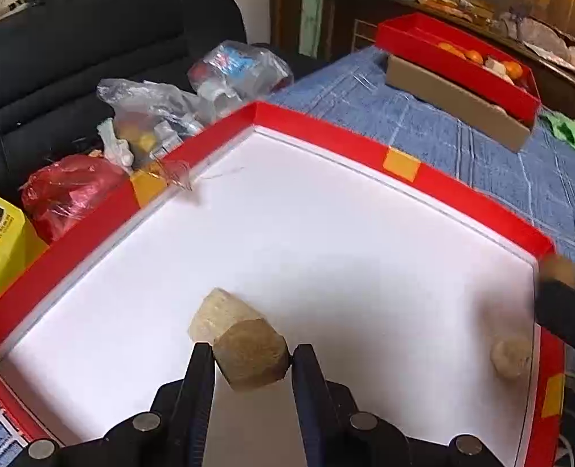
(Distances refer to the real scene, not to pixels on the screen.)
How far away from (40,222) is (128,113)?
0.33m

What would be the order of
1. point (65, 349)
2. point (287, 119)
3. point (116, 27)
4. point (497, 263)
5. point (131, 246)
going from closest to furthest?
point (65, 349) → point (131, 246) → point (497, 263) → point (287, 119) → point (116, 27)

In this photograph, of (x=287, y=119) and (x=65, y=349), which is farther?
(x=287, y=119)

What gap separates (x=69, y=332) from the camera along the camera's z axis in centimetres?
14.1

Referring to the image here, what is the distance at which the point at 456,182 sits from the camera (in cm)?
23.5

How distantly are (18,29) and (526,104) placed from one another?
108.6 centimetres

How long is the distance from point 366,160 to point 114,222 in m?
0.18

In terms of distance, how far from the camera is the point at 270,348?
0.366 ft

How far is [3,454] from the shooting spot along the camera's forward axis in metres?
0.09

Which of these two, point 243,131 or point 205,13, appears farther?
point 205,13

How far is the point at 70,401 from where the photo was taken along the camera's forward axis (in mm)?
119

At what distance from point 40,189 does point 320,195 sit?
56.1cm

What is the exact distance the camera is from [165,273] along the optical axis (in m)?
0.17

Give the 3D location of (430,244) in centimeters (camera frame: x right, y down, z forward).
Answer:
(9.6, 0.6, 22.2)

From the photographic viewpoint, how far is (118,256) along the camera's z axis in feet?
0.58

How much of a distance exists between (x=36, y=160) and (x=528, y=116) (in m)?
0.99

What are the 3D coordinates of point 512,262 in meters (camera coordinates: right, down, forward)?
(0.170, 0.017, 0.224)

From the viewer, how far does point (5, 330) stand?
4.75 inches

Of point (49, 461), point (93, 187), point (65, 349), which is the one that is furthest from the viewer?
point (93, 187)

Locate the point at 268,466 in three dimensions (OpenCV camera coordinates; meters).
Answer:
(-0.005, 0.092, 0.118)

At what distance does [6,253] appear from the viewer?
0.42m

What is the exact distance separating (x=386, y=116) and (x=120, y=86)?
61.7cm
